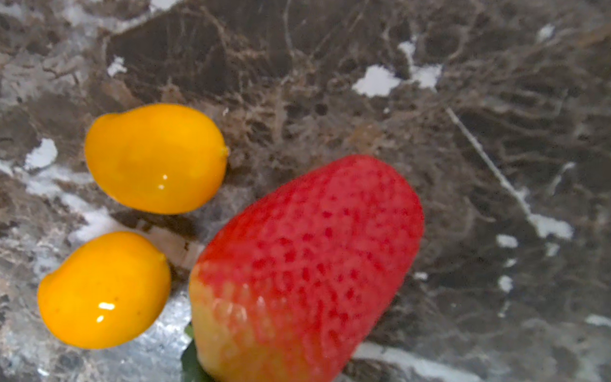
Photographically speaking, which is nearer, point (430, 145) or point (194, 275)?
point (194, 275)

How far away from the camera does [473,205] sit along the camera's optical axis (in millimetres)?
95

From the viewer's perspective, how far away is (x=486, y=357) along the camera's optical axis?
9.5 cm

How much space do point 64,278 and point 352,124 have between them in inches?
3.35

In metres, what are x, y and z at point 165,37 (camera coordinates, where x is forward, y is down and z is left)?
(0.092, -0.042, 0.041)

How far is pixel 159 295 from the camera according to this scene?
0.254 ft

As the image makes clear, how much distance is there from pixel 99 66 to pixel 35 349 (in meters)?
0.089

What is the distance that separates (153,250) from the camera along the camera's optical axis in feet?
0.260

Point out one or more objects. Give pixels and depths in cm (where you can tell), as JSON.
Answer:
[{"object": "table", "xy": [535, 80], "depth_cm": 9.6}, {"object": "strawberry", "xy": [300, 282]}]

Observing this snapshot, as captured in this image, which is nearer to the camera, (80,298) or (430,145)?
(80,298)

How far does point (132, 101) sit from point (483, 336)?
0.117 meters

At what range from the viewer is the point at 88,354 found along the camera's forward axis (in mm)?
91

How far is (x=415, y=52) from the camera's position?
0.311 ft

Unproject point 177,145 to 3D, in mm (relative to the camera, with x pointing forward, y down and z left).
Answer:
(74, -10, 30)

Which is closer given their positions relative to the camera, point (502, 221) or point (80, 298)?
point (80, 298)

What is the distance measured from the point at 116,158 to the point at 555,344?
0.122 meters

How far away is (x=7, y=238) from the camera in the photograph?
90mm

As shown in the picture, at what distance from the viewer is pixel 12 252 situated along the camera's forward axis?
0.090 metres
